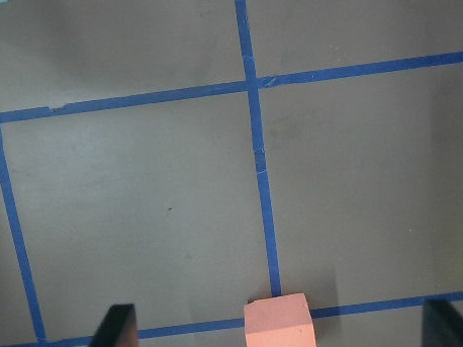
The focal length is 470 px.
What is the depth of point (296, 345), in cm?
41.8
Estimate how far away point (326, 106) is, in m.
0.439
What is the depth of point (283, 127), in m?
0.443
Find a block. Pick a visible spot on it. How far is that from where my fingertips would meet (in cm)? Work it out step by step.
Where the fingertips would meet: pixel (276, 312), depth ≈ 16.0 cm
Block: pixel (278, 325), depth ≈ 42.3 cm
Ahead = object depth - fingertip depth = 42.3 - 16.0 = 26.3 cm
Right of the fingertips ≈ 2.1 cm
Down from the fingertips ≈ 10.6 cm
Total distance = sqrt(ahead^2 + right^2 + down^2) = sqrt(26.3^2 + 2.1^2 + 10.6^2) = 28.4 cm
